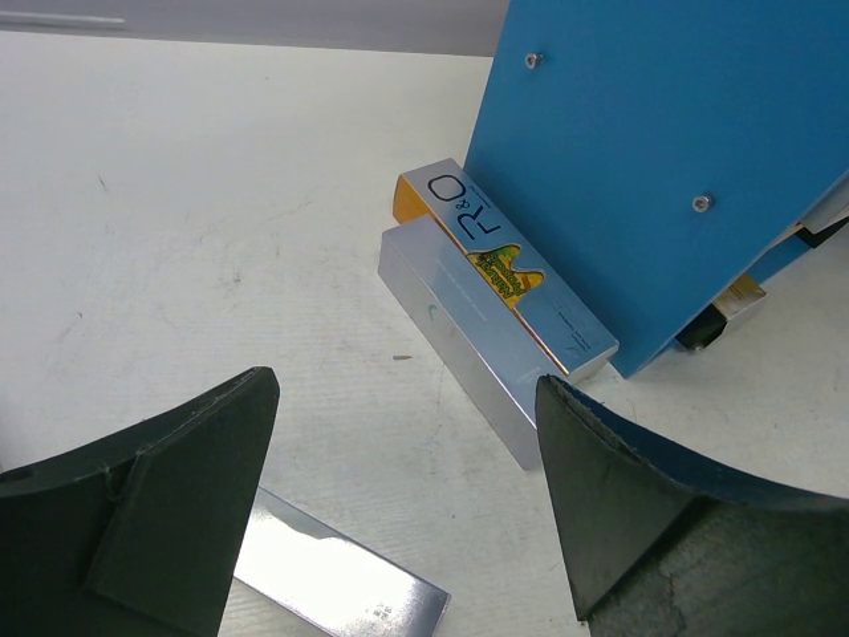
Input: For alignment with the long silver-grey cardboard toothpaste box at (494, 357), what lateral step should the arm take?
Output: 1.8 inches to the right
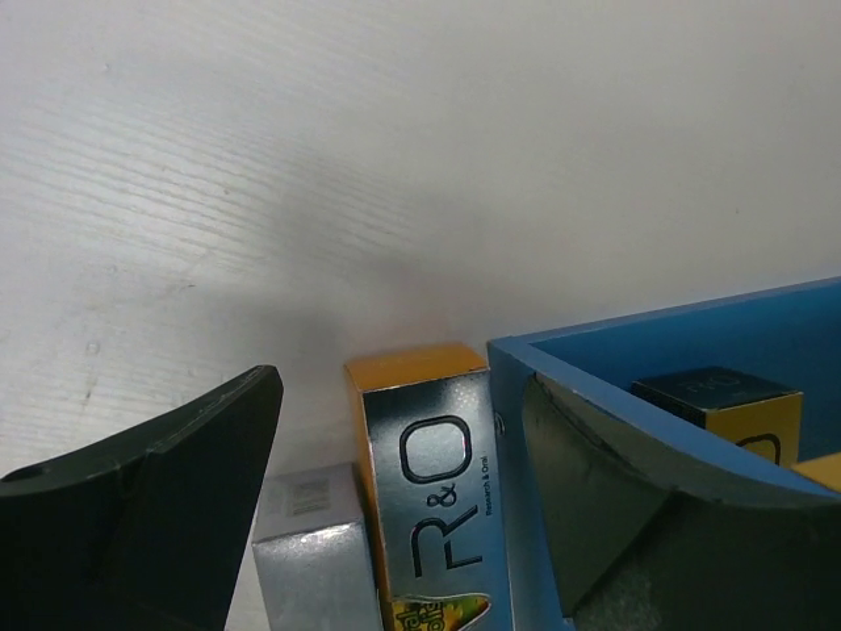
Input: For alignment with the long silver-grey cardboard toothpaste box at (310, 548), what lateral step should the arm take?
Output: 1.2 inches to the left
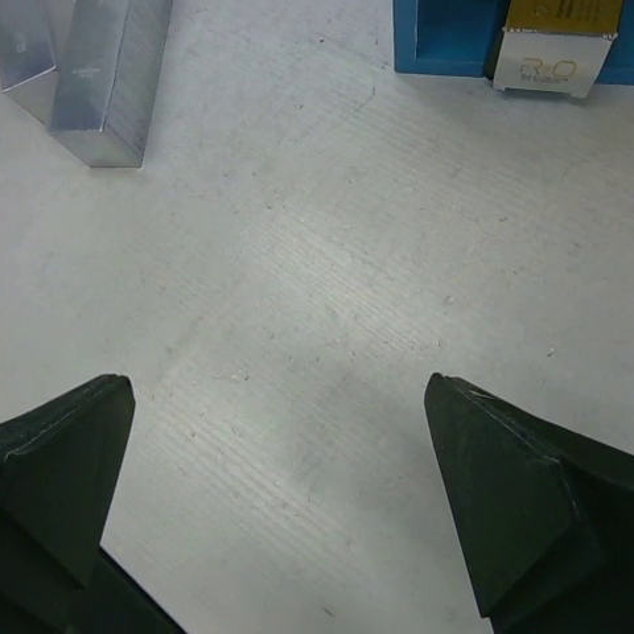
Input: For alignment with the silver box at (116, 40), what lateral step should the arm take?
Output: 3.6 inches to the left
